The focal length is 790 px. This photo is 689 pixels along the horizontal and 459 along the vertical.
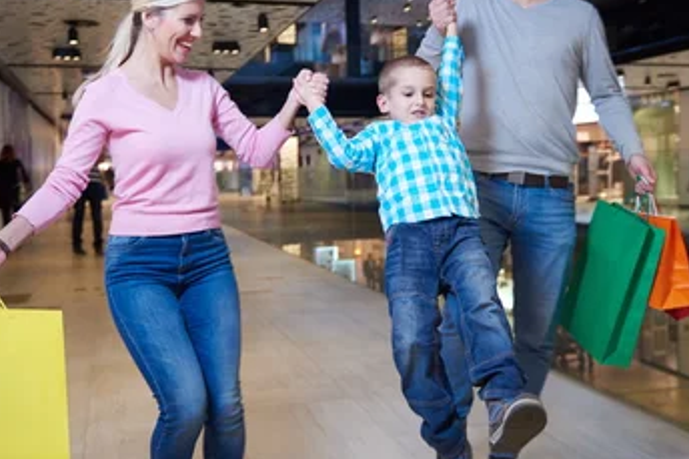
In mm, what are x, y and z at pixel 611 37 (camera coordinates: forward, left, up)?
(14618, -5054, 3633)

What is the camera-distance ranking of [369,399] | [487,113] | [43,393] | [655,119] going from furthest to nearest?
[655,119], [369,399], [487,113], [43,393]

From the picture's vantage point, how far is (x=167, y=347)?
188 cm

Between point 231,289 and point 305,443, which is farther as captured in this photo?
point 305,443

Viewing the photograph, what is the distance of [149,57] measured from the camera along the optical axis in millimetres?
2037

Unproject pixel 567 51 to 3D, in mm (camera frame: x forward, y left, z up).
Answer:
(2446, -704, 562)

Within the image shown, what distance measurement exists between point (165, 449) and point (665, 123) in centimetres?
2338

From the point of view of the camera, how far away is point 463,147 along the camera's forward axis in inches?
95.2

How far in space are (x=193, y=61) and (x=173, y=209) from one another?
13.0 m

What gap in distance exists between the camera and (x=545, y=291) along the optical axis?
8.23 ft

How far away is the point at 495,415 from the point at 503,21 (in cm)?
126

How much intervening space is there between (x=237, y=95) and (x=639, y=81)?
36.5 feet

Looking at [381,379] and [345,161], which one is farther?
[381,379]

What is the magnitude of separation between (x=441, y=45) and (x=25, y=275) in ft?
26.1

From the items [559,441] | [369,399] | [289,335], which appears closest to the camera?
[559,441]

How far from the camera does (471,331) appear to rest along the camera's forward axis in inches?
80.8

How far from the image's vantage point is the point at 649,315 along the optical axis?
8.14 metres

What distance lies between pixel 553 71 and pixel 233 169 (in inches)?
979

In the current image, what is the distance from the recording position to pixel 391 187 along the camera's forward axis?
2.18m

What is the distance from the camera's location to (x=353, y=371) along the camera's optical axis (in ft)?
14.6

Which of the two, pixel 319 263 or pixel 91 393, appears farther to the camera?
pixel 319 263

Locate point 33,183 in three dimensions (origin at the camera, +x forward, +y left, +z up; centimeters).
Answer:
(2288, 885, 133)

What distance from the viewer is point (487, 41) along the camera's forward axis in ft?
8.15
